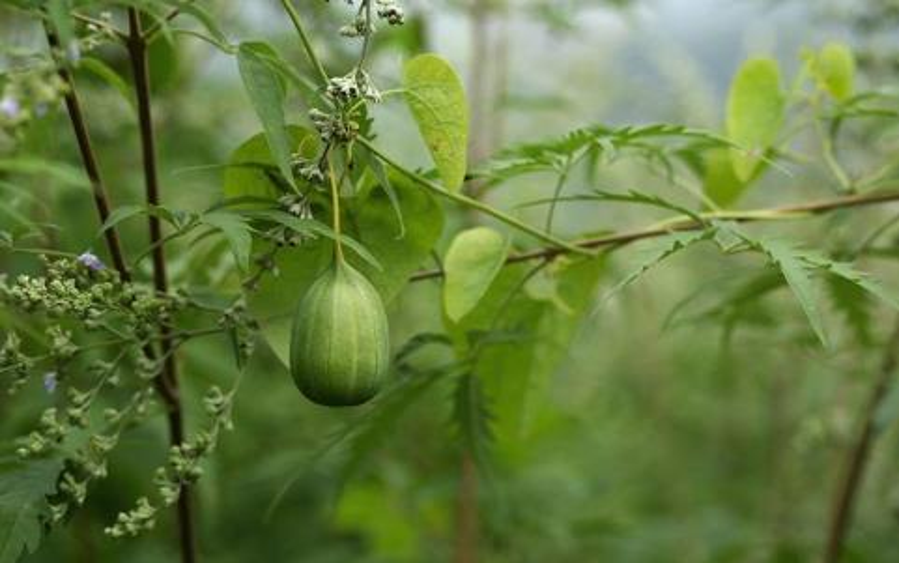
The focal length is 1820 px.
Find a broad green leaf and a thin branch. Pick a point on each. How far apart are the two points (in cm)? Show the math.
Broad green leaf: at (367, 234), depth ≈ 66.9 cm
Thin branch: at (90, 161), depth ≈ 65.8 cm
Offset in the image plane ≈ 10.3 cm
Depth offset = 66.9 - 65.8 = 1.1 cm
Total distance = sqrt(offset in the image plane^2 + depth offset^2) = sqrt(10.3^2 + 1.1^2) = 10.4 cm
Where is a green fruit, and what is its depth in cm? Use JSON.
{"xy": [341, 339], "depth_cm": 59.3}
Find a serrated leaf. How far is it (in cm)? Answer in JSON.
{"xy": [599, 148], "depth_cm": 70.7}
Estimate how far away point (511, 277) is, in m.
0.745
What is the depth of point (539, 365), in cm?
80.1
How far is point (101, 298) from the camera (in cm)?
62.8
